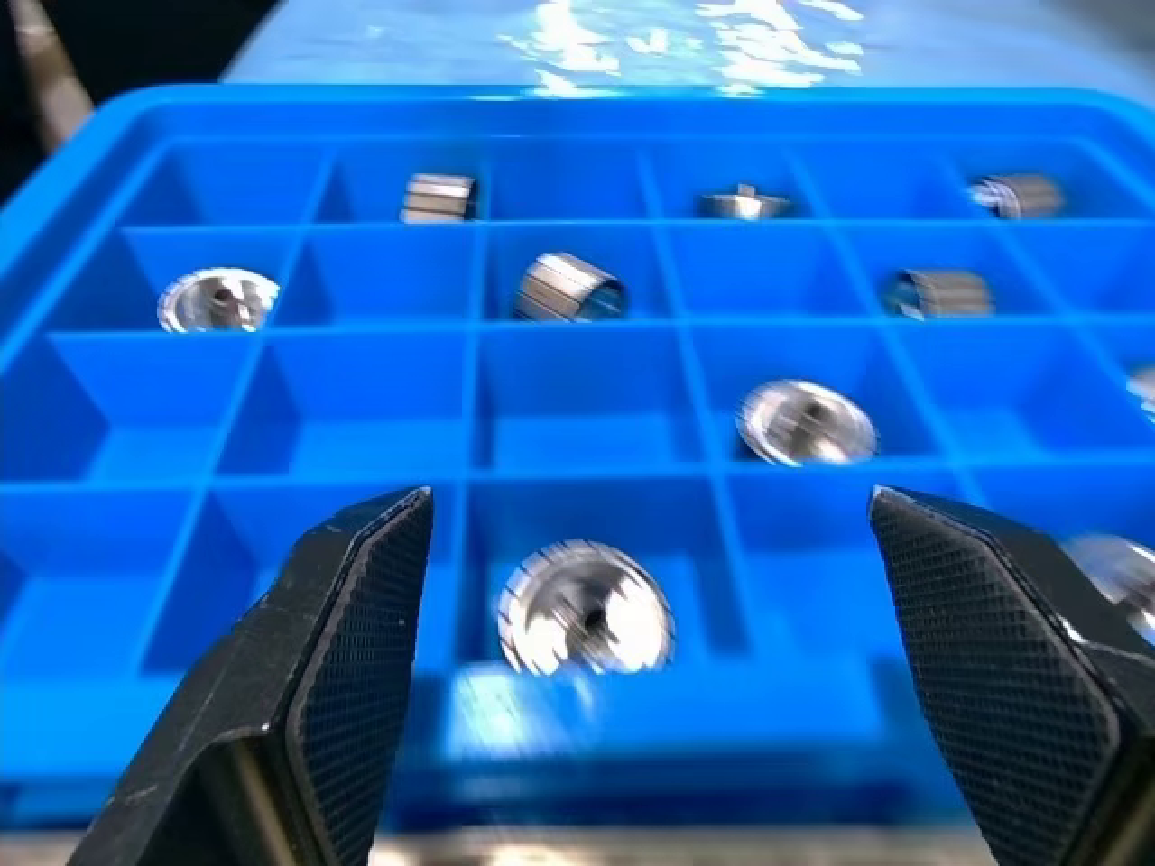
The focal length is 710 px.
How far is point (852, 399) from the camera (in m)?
0.198
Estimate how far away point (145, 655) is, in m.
0.124
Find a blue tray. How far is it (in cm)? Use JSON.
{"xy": [731, 738], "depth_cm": 9.9}
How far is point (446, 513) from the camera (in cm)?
15.4
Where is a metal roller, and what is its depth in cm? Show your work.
Location: (563, 287)
Edges: (522, 286), (621, 286)
Apparent size = 621 − 522 = 99 px
Real size ≈ 2.9 cm
Depth = focal length × real size / apparent size = 710 × 2.9 / 99 = 20.8 cm
